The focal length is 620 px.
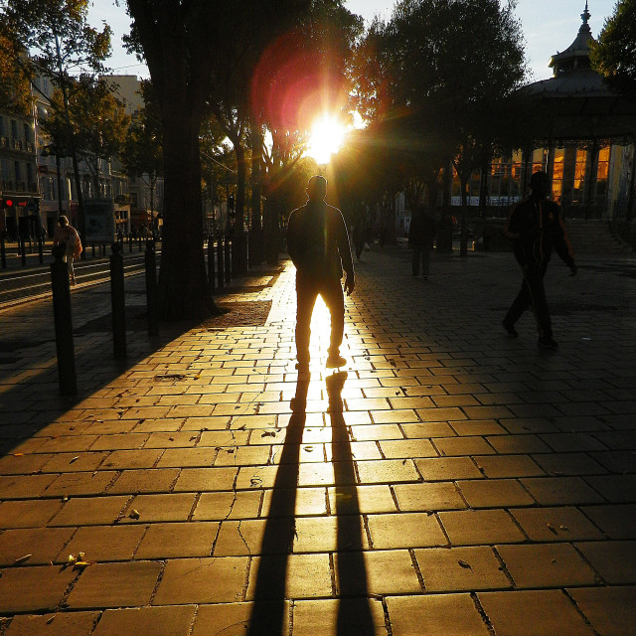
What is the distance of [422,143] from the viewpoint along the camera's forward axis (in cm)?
2616

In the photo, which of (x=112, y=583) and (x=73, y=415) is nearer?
(x=112, y=583)

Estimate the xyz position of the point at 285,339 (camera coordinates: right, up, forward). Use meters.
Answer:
(-0.38, -0.25, 7.24)

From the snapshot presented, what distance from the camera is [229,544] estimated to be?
8.37ft

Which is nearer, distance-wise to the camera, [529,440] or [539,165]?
[529,440]

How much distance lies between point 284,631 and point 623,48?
22.5m

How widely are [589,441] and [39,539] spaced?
9.86 ft

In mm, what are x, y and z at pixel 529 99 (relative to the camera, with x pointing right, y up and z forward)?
(9380, 9689, 27375)

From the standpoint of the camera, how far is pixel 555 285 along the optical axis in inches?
525

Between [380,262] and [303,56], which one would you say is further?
[380,262]

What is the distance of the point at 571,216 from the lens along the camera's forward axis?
42.9m

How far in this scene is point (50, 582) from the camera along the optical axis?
2295mm

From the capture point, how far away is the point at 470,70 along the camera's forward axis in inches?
995

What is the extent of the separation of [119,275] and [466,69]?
75.0 ft

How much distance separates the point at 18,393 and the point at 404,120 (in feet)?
79.2

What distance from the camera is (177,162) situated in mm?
8578

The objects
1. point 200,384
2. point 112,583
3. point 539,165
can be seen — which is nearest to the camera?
point 112,583

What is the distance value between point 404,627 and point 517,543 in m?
0.74

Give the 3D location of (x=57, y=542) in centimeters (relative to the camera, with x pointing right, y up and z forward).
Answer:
(-110, -94, 259)

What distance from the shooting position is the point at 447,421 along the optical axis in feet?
13.5

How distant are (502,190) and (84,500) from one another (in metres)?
65.1

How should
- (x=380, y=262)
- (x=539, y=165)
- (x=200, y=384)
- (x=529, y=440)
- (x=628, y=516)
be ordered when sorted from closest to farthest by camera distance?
1. (x=628, y=516)
2. (x=529, y=440)
3. (x=200, y=384)
4. (x=380, y=262)
5. (x=539, y=165)

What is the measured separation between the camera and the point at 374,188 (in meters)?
36.2
